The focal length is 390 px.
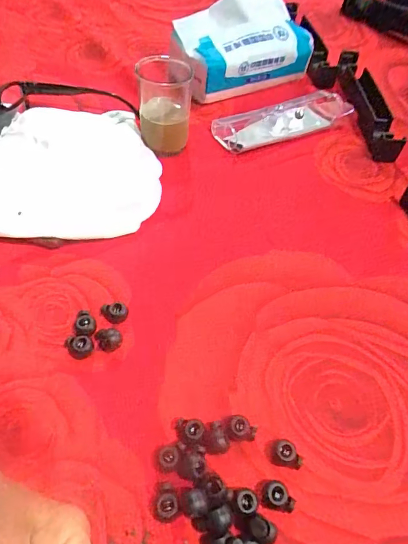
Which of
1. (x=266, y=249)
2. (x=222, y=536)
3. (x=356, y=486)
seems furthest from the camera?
(x=266, y=249)

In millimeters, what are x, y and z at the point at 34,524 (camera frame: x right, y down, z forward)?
(-79, 118, 179)

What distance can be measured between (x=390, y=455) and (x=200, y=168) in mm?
293

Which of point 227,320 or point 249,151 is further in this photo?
point 249,151

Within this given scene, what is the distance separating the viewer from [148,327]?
0.293 meters

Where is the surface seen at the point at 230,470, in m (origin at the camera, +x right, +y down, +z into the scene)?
(0.016, 0.123, 0.238)

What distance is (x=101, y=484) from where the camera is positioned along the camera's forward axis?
231 millimetres

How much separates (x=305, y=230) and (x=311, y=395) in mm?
152

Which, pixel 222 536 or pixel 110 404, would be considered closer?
pixel 222 536

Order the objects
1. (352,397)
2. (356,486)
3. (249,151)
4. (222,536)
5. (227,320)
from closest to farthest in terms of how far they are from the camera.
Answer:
(222,536) → (356,486) → (352,397) → (227,320) → (249,151)

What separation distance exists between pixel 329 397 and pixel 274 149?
0.865 ft

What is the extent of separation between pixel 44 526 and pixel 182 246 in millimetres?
217

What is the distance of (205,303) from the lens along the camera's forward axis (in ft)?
1.010

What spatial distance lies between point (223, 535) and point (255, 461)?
0.047 m

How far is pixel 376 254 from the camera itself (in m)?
0.343

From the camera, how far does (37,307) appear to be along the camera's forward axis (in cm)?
29.5

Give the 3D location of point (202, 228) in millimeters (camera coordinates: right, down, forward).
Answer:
(-1, -39, 350)

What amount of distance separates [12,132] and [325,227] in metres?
0.311

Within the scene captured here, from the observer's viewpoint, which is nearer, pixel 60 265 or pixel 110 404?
pixel 110 404

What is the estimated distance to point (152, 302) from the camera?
0.304 meters

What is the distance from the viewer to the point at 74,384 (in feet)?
0.872

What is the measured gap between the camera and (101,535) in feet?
0.710

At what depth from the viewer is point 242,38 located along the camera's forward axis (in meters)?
0.437
